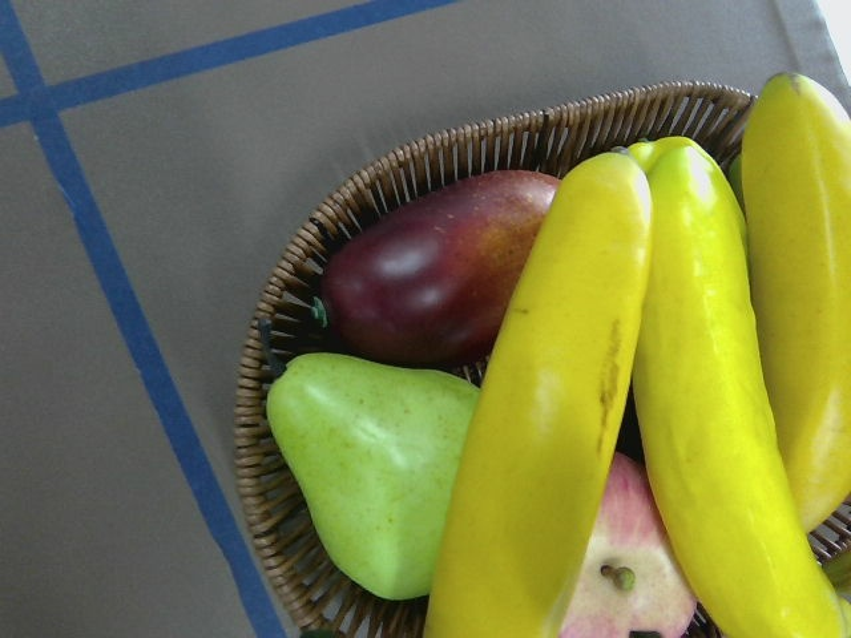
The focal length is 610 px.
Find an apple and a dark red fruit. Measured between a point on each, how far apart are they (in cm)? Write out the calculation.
Apple: pixel (626, 578), depth ~ 19.9 cm
Dark red fruit: pixel (426, 266), depth ~ 20.3 cm
Offset in the image plane ~ 12.1 cm
Depth offset = 20.3 - 19.9 = 0.4 cm
Distance = sqrt(offset in the image plane**2 + depth offset**2) = sqrt(12.1**2 + 0.4**2) = 12.1 cm
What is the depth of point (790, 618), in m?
0.18
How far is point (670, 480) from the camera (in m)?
0.19
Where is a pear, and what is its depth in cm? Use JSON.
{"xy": [372, 479], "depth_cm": 18.7}
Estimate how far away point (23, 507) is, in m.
0.22
